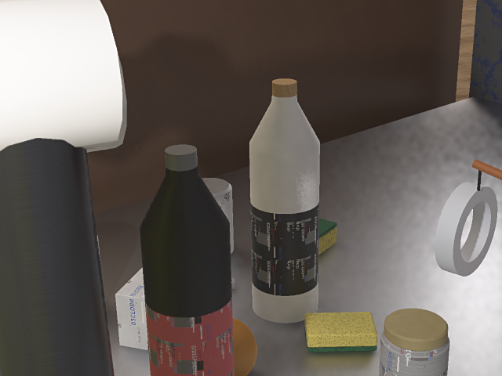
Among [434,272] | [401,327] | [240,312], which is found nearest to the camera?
[401,327]

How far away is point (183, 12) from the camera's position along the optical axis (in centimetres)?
151.5

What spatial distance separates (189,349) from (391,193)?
0.755 m

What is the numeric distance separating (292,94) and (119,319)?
34.9 cm

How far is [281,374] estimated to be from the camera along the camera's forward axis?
0.984 metres

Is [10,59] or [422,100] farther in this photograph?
[422,100]

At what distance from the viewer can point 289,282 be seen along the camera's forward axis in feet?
3.505

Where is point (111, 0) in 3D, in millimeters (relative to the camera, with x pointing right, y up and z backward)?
(-235, 317, -1413)

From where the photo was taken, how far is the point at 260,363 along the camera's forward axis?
100.5 cm

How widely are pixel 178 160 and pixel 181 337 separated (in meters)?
0.174

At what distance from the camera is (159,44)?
1500mm

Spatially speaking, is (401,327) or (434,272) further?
(434,272)

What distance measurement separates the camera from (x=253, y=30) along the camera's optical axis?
5.362 feet

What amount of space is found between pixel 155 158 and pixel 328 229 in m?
0.430

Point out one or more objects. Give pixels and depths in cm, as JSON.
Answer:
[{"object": "jar", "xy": [414, 344], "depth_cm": 87.4}]

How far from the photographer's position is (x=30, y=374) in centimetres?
55.0

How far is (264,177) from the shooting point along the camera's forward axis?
3.358ft

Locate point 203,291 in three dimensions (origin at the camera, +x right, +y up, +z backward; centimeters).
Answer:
(-4.5, -9.9, -80.0)
